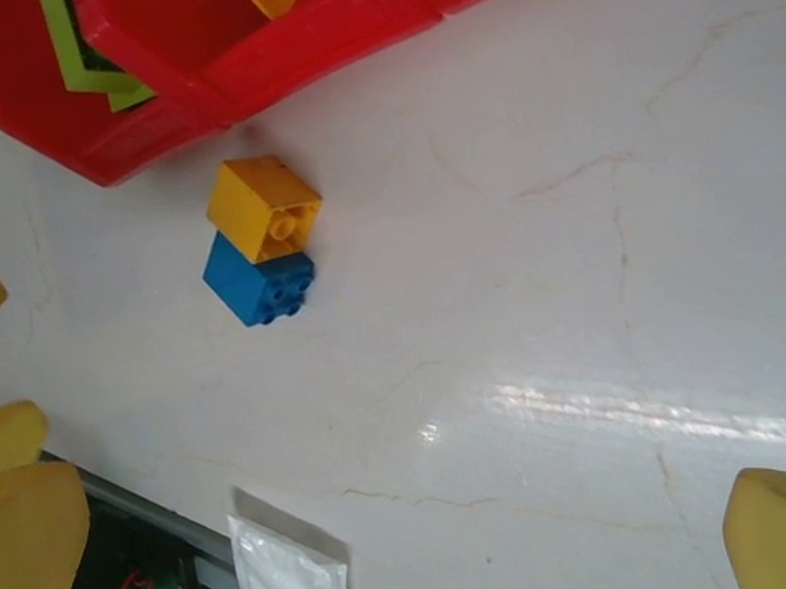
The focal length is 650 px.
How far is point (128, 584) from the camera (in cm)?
48.8
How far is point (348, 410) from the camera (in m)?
0.322
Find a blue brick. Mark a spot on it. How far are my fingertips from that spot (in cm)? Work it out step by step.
Where the fingertips would meet: at (406, 497), depth ≈ 9.4 cm
Blue brick: at (266, 291), depth ≈ 29.6 cm
Forward = object depth - fingertip depth = 29.6 - 9.4 = 20.2 cm
Right of the fingertips ≈ -6.1 cm
Down from the fingertips ≈ -2.3 cm
Total distance = √(forward² + right² + down²) = √(20.2² + (-6.1)² + (-2.3)²) = 21.2 cm
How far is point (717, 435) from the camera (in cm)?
21.3
